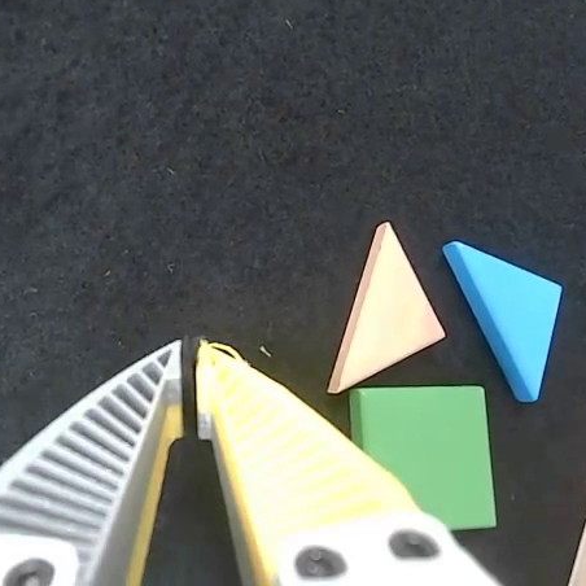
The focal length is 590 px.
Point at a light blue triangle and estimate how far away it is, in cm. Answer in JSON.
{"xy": [508, 311], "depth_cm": 16.1}
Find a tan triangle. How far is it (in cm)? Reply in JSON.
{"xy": [388, 311], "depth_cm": 15.5}
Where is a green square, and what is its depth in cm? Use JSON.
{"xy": [424, 454], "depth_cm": 14.9}
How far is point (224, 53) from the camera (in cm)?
17.1
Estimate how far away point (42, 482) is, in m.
0.09
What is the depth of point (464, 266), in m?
0.16
